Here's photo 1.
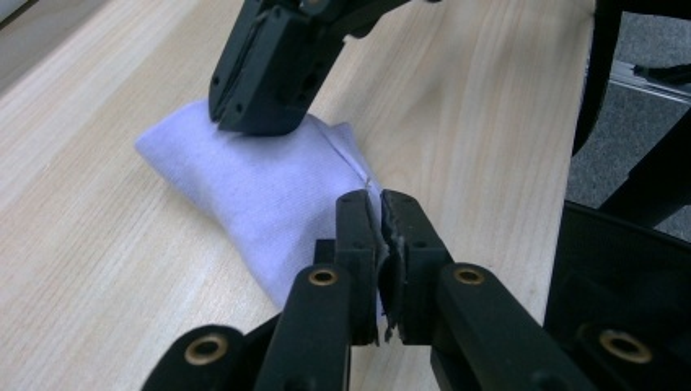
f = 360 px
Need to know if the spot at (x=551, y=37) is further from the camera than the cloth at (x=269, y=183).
Yes

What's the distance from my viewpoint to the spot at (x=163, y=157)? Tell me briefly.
About 103 millimeters from the camera.

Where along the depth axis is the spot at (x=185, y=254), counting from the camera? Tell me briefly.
125 millimeters or so.

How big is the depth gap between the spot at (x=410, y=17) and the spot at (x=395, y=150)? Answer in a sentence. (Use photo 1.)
That's about 35 millimeters.

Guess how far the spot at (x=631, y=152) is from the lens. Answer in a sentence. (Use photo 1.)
It's roughly 799 millimeters from the lens.

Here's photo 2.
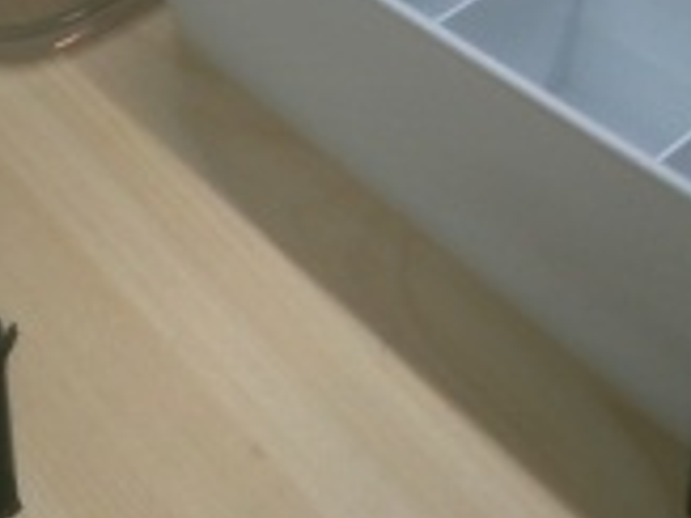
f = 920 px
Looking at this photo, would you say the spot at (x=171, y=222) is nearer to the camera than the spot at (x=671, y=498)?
No

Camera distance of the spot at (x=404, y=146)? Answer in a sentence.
The camera is 219 millimeters from the spot at (x=404, y=146).

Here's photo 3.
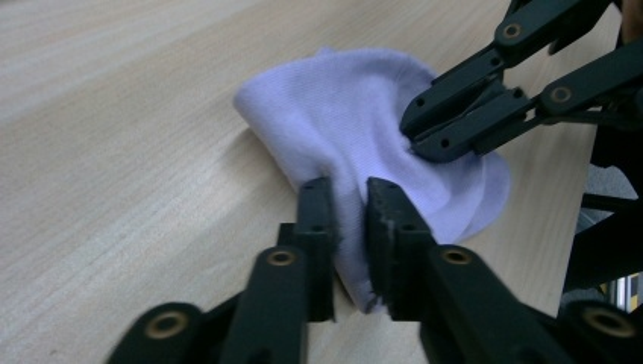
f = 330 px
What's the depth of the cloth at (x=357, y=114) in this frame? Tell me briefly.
111 millimeters.

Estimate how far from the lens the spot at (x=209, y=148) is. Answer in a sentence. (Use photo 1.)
The camera is 100 millimeters from the spot at (x=209, y=148).

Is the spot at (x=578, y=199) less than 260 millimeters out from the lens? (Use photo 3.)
Yes

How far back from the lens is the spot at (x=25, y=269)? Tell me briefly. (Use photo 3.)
Close to 84 millimeters.

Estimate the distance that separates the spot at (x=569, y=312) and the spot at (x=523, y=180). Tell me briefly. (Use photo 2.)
Straight line: 37 millimeters.

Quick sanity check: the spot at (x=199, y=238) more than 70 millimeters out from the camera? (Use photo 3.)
Yes

